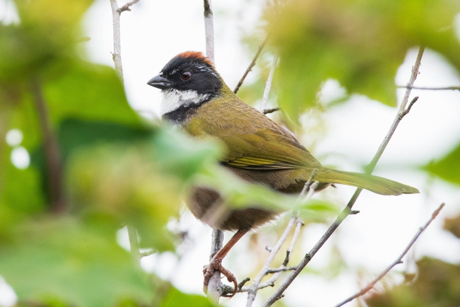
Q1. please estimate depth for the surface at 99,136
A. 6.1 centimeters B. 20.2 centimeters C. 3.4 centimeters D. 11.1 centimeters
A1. B.

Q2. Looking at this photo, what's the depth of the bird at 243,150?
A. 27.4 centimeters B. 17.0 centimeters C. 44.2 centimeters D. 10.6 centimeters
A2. C.

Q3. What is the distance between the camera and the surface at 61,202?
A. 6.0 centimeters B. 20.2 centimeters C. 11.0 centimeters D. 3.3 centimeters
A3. B.

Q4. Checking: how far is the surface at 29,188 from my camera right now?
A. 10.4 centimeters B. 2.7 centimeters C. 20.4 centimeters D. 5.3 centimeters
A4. C.

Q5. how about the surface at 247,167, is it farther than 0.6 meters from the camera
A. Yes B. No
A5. B.

